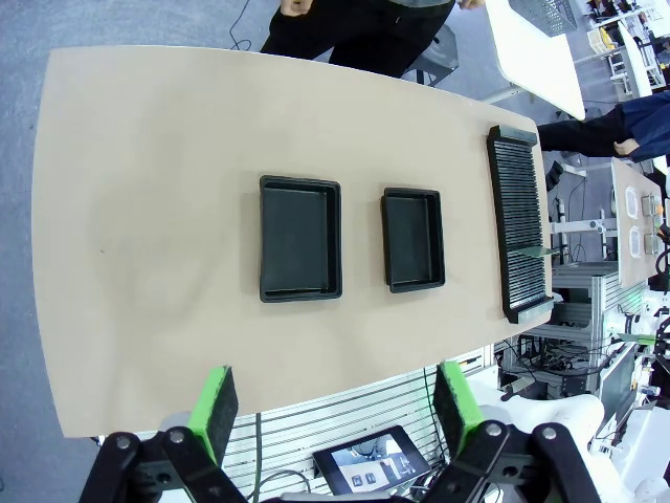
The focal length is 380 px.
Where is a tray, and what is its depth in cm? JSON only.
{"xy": [300, 256], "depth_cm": 61.0}
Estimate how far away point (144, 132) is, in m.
0.49
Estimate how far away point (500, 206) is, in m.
0.84
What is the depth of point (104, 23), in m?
1.12
